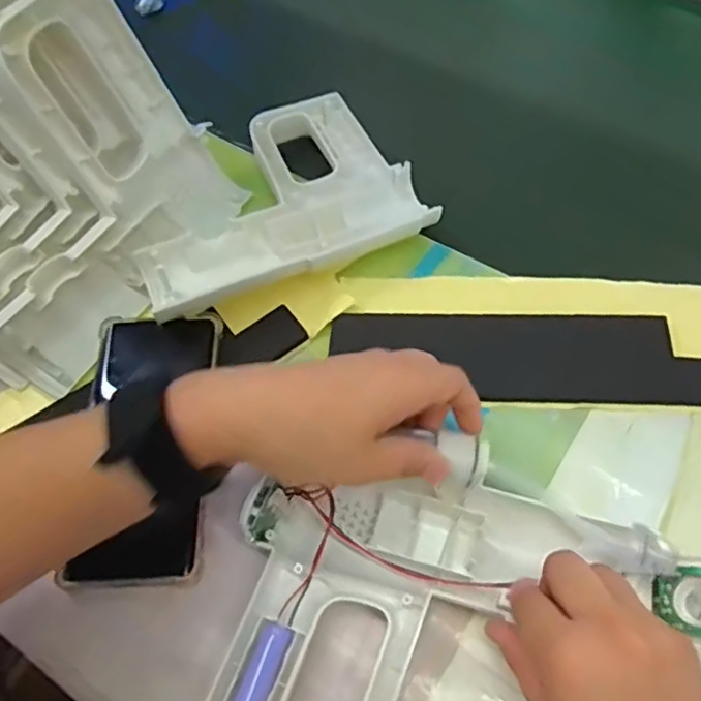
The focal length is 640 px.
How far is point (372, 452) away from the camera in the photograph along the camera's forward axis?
29.2 cm

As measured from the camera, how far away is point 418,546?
0.361 meters

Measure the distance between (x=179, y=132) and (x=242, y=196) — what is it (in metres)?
0.063

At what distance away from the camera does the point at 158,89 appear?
0.435 m

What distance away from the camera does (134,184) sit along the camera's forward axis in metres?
0.435

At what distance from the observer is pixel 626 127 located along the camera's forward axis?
0.702 metres

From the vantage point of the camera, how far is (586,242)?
760 millimetres

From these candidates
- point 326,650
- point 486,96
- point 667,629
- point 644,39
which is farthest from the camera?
point 486,96

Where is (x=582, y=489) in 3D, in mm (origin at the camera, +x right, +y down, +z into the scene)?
(135, 80, 366)

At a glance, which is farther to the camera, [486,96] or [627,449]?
[486,96]

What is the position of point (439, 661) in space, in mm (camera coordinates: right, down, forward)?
(47, 161, 335)

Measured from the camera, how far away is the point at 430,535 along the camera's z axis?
14.22 inches

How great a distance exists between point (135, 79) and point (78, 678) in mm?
361

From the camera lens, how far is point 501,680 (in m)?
0.326

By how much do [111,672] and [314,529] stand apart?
13.0 centimetres

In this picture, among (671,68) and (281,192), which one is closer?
(281,192)

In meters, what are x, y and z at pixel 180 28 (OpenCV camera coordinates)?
(-0.183, -0.350, 0.699)

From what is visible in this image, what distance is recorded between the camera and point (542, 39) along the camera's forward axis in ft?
2.274

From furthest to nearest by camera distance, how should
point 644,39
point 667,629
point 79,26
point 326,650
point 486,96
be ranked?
point 486,96 > point 644,39 > point 79,26 > point 326,650 > point 667,629

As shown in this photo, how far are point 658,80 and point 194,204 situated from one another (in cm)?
52.8

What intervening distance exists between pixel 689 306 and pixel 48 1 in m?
0.436

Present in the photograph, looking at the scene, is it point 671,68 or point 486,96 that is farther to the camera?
point 486,96

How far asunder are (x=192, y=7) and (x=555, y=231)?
482 millimetres
